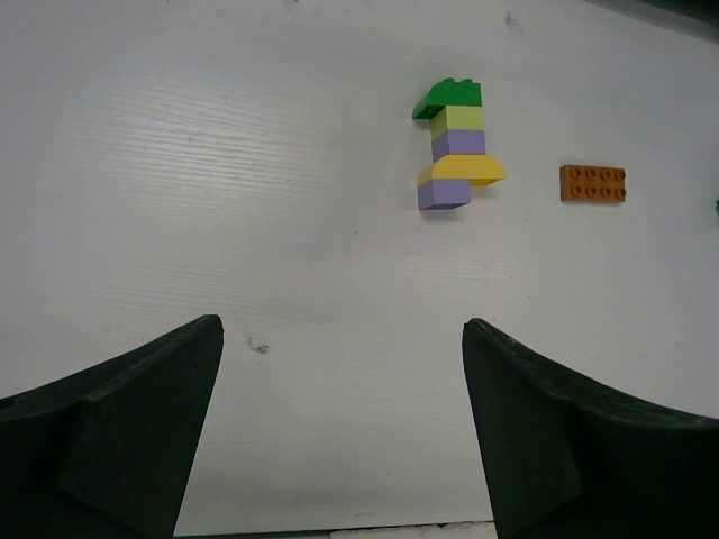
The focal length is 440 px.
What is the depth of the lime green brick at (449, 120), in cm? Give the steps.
Real size ≈ 4.2 cm
Endpoints: (430, 124), (483, 114)
Size in pixels = sqrt((483 - 430)^2 + (124 - 114)^2) = 54 px
Distance = focal length * real size / size in pixels = 440 * 4.2 / 54 = 34.2 cm
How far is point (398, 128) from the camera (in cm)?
35.7
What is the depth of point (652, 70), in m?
0.42
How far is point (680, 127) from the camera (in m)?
0.43
